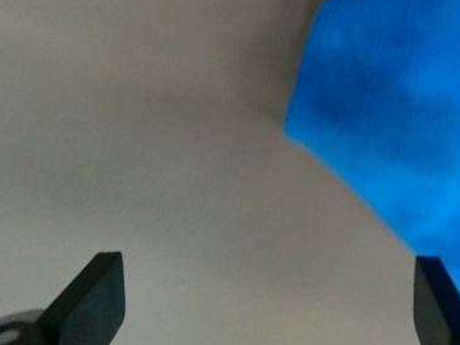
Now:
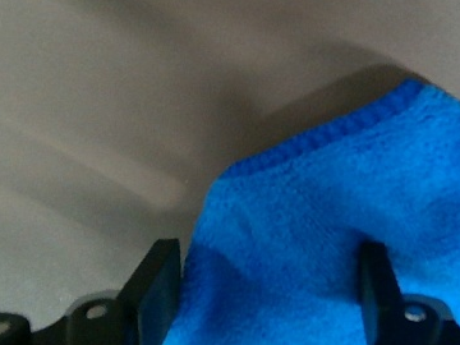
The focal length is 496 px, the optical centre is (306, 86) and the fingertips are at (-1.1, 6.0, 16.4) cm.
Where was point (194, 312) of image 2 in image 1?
[312, 101]
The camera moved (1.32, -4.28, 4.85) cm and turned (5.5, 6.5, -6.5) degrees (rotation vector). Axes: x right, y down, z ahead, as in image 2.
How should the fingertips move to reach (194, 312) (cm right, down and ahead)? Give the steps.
Match in image 1: (312, 101)
Lens distortion: small
Without the rotation = (312, 101) rotated by (-5.5, -6.5, 6.5) degrees = (251, 146)
Parallax in y = 146 - 312 = -166 px
Pixels from centre = 146 - 86 = 60 px
Depth = (focal length · move down - pixels from centre · move ahead) / parallax = (496 · (-4.28) - 60 · 4.85) / (-166) = (-2122.88 - 291) / (-166) = -2413.88 / (-166) = 14.5 cm
Right of the camera = (x - centre x) · depth / focal length = (194 - 306) · 14.5 / 496 = -3.3 cm
Down from the camera = (y - centre y) · depth / focal length = (312 - 86) · 14.5 / 496 = 6.6 cm
From the fingertips = (right, down, depth) - fingertips = (-3.3, 6.6, 14.5) - (-1.1, 6.0, 16.4) = (-2.2, 0.6, -1.9) cm
Between the fingers? maybe
